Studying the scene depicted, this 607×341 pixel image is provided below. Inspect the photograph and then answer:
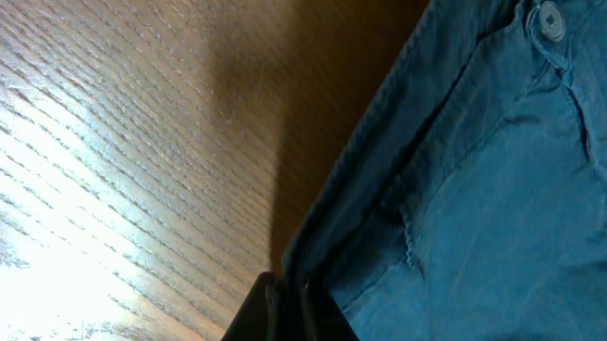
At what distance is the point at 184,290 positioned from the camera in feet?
0.524

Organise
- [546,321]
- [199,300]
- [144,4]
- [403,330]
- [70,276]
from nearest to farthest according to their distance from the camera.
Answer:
[144,4], [70,276], [199,300], [403,330], [546,321]

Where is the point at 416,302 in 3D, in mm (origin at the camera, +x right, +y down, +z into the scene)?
(57, 67, 181)

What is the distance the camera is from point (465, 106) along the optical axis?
0.157 m

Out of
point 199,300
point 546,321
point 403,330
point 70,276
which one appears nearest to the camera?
point 70,276

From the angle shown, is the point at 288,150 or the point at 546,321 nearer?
the point at 288,150

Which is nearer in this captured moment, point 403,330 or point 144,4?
point 144,4

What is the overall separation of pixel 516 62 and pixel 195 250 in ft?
0.536

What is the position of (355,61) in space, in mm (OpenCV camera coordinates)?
(22, -46, 149)

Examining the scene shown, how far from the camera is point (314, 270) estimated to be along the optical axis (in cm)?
16.2

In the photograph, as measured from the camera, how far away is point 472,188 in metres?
0.171

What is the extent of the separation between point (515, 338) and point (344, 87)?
0.181 metres

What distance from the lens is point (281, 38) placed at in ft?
0.449

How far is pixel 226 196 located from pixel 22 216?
0.077 meters

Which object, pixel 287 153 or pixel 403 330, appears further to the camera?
pixel 403 330

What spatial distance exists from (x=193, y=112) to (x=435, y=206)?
0.382 feet

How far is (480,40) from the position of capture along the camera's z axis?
15.2 cm

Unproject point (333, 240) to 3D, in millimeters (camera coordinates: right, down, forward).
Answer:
(13, 32, 161)

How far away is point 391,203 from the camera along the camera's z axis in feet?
0.533

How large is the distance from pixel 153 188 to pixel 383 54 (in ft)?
0.365

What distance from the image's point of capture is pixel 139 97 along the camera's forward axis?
0.128m

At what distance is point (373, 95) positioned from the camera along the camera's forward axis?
0.516ft

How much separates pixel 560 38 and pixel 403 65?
0.250 ft
